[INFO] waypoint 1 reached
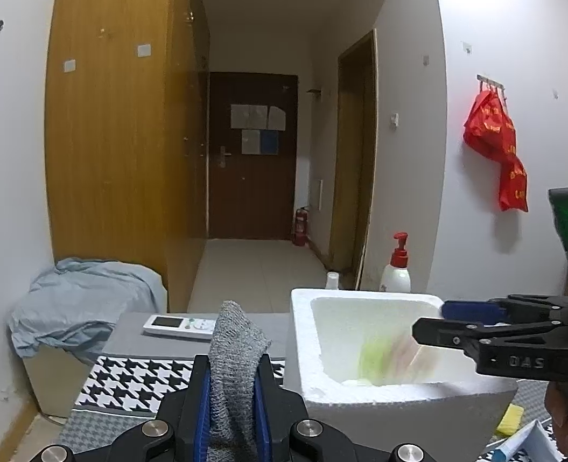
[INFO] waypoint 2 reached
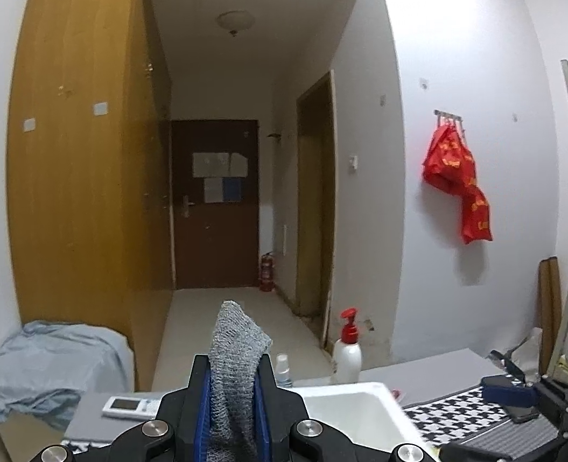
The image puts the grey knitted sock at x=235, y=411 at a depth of 9 centimetres.
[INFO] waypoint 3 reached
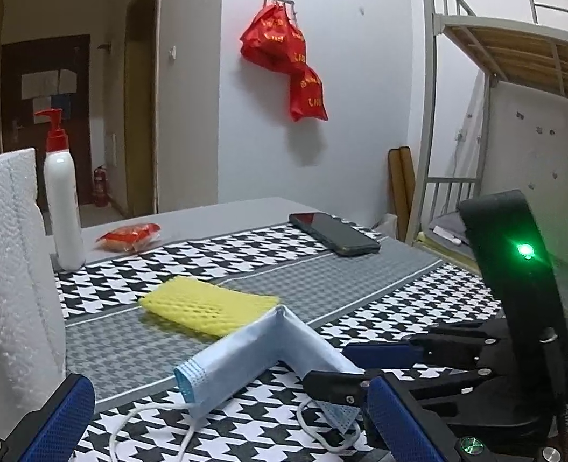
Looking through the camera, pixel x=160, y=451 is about 15 centimetres away.
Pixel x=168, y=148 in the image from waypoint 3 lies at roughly 186 centimetres from the camera.
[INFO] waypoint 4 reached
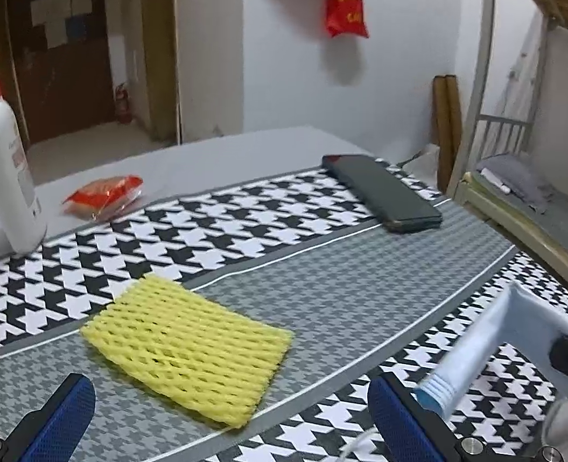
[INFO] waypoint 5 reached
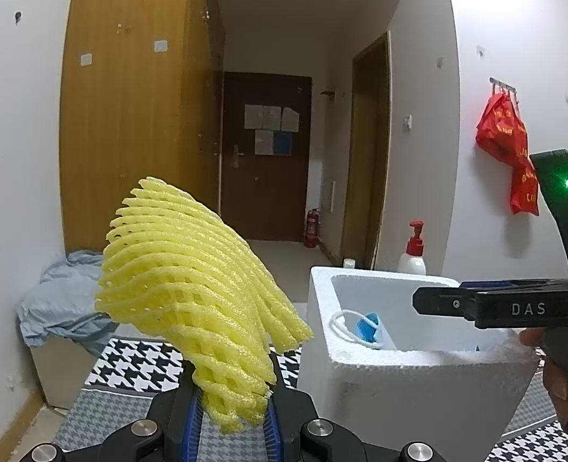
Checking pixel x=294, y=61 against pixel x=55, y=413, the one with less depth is pixel x=55, y=413.
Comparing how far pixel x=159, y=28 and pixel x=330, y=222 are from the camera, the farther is pixel x=330, y=222.
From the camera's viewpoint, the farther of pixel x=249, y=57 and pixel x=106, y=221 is pixel x=249, y=57.
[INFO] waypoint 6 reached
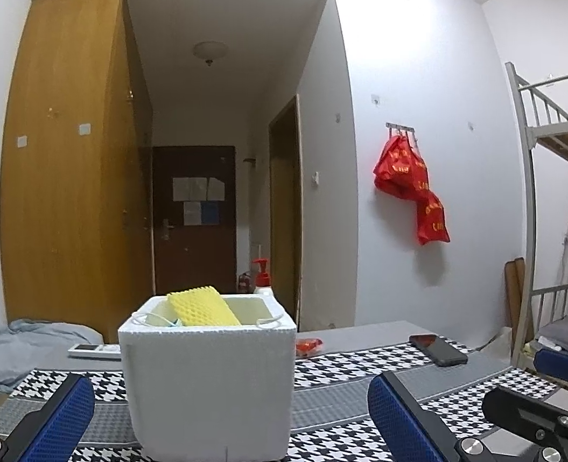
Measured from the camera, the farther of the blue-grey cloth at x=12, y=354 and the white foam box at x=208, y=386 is the blue-grey cloth.
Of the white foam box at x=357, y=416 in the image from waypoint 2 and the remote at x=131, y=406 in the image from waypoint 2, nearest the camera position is the white foam box.
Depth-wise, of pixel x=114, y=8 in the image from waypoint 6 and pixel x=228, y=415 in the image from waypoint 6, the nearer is pixel x=228, y=415 in the image from waypoint 6.
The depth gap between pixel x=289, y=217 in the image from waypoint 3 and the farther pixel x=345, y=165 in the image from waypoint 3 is 143 centimetres.
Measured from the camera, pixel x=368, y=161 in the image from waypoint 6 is 170 centimetres away.
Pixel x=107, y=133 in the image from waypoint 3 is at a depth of 307 centimetres.
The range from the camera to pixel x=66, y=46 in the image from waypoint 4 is 252 centimetres.
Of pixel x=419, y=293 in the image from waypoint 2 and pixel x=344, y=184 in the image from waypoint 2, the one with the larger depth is pixel x=344, y=184 in the image from waypoint 2.
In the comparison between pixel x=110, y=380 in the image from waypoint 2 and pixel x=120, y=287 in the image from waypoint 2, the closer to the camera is pixel x=110, y=380 in the image from waypoint 2.
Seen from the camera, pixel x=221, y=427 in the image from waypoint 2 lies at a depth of 9 centimetres.
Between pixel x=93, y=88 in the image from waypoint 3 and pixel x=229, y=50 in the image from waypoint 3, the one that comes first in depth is pixel x=229, y=50 in the image from waypoint 3.
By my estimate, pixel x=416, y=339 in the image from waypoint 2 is 161 centimetres from the camera.
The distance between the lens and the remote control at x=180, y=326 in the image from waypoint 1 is 52 centimetres.
